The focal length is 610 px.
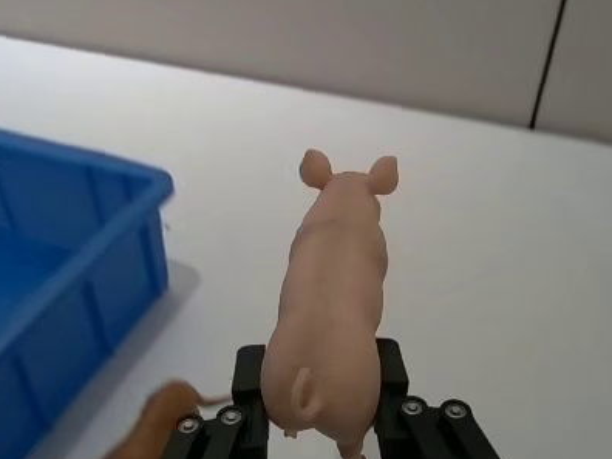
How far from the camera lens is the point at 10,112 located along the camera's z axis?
519 mm

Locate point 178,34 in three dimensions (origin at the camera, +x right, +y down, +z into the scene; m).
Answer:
(-0.124, -0.189, 0.582)

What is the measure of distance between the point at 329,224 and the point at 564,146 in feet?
1.22

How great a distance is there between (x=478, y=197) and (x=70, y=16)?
1.487 ft

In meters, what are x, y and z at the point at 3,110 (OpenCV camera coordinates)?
(-0.263, -0.104, 0.522)

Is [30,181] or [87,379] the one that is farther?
[30,181]

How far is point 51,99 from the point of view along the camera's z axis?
0.54 meters

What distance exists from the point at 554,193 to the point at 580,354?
5.87 inches

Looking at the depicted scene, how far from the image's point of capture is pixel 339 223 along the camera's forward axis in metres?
0.18

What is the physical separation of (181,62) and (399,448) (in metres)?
0.52

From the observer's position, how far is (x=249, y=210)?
0.41 meters

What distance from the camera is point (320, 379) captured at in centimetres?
14.9

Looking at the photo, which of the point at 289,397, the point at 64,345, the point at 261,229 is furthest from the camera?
the point at 261,229

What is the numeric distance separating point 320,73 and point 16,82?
0.937ft

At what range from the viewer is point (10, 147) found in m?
0.34

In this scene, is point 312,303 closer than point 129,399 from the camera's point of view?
Yes

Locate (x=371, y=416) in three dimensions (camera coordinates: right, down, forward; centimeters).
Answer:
(1.6, 4.7, 15.4)

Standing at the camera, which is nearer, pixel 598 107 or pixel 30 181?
pixel 30 181

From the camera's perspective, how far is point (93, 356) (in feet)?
0.97

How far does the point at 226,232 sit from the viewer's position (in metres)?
0.40

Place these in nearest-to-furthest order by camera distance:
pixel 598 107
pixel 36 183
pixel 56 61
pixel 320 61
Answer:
1. pixel 36 183
2. pixel 598 107
3. pixel 320 61
4. pixel 56 61

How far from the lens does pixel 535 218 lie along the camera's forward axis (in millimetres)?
411

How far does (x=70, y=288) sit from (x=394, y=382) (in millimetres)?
159
